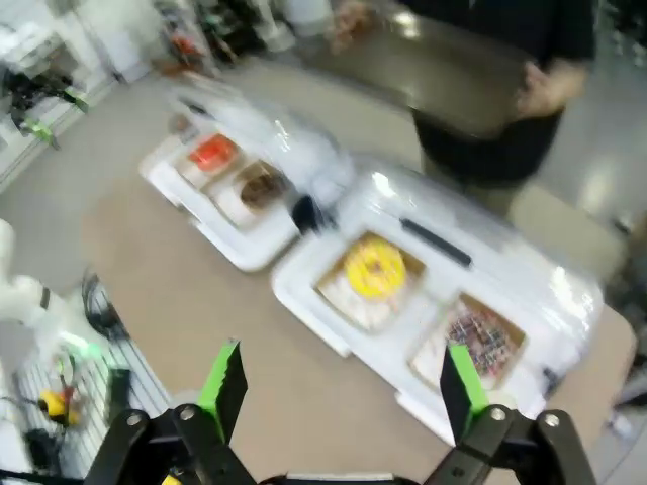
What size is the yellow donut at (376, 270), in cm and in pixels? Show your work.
Physical size ~ 9.2 cm
Edge pixels: (348, 278), (402, 260)
Apparent size = sqrt((402 - 348)**2 + (278 - 260)**2) = 57 px
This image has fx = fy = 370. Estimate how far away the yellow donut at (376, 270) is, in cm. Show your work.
Distance from the camera = focal length * physical size / apparent size = 370 * 9.2 / 57 = 59.7 cm
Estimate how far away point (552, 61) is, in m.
0.46
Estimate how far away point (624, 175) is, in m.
1.65
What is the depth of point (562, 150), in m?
1.82
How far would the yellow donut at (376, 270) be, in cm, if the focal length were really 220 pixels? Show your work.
Distance from the camera = focal length * physical size / apparent size = 220 * 9.2 / 57 = 35.5 cm
